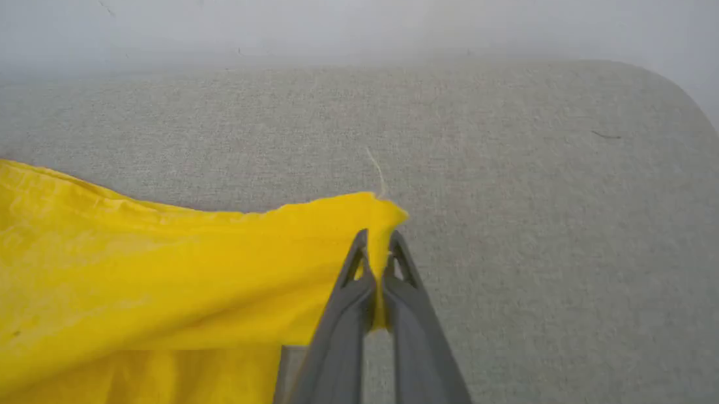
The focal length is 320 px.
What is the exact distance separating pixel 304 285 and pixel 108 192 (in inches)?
6.25

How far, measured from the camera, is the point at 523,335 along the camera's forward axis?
0.514ft

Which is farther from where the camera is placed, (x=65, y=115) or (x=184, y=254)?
(x=65, y=115)

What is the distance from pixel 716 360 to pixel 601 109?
17.9cm

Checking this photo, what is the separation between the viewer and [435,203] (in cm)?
19.8

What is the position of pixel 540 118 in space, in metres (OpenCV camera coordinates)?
(0.133, -0.061, 0.231)

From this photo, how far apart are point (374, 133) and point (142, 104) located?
195 mm

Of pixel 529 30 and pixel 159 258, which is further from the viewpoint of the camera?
pixel 529 30

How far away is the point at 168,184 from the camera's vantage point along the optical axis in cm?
22.1

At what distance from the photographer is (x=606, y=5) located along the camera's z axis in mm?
320

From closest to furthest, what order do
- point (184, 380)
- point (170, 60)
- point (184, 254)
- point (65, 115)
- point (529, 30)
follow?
point (184, 380) < point (184, 254) < point (65, 115) < point (529, 30) < point (170, 60)

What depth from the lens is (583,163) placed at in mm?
208

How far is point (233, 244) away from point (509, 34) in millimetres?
364

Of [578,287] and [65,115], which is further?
[65,115]

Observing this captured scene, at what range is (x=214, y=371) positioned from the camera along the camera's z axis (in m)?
0.16

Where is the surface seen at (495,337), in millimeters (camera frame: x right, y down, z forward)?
(70, 70, 157)

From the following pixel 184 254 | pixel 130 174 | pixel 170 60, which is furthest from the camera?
pixel 170 60

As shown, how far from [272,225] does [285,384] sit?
0.267ft

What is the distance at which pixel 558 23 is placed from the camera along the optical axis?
0.34m

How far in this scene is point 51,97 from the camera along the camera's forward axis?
11.78 inches

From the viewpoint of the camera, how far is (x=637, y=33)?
341 mm

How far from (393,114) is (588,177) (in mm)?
141

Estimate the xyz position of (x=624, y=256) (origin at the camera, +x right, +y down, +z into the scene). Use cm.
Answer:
(15.6, 3.2, 17.5)
